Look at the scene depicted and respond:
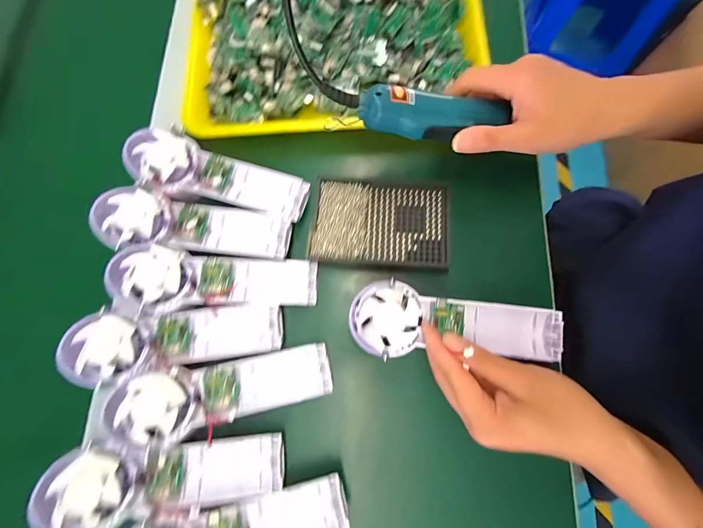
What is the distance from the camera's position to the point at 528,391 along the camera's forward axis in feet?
0.756

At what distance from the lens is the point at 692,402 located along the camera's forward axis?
254 mm

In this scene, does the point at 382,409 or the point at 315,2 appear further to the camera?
the point at 382,409

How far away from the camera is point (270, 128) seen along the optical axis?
1.116ft

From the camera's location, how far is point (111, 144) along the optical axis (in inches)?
36.92

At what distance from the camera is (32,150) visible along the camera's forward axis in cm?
83.5

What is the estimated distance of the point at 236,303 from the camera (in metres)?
0.298

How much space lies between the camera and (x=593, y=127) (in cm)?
26.8

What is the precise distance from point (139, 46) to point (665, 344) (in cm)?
116.5

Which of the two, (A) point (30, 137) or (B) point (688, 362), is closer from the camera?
(B) point (688, 362)

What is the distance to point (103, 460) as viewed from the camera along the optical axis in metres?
0.259

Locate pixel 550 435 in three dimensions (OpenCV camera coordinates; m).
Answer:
(0.135, 0.116, 0.219)

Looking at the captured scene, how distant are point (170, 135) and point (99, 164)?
0.842 m

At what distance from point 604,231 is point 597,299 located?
4.35 inches

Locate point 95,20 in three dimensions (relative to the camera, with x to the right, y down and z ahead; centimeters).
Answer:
(-60.3, -57.2, 76.1)

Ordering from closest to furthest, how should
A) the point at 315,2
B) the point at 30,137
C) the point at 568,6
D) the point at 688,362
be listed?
the point at 688,362 < the point at 315,2 < the point at 30,137 < the point at 568,6

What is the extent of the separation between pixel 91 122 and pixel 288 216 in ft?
3.036

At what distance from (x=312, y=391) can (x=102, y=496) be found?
0.569 ft

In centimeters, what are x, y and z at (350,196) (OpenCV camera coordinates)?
(-0.1, -7.0, 33.3)

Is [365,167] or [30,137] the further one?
[30,137]

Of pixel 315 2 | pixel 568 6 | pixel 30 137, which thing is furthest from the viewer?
pixel 568 6

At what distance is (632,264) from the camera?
0.304 m

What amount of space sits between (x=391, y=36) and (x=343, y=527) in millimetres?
461
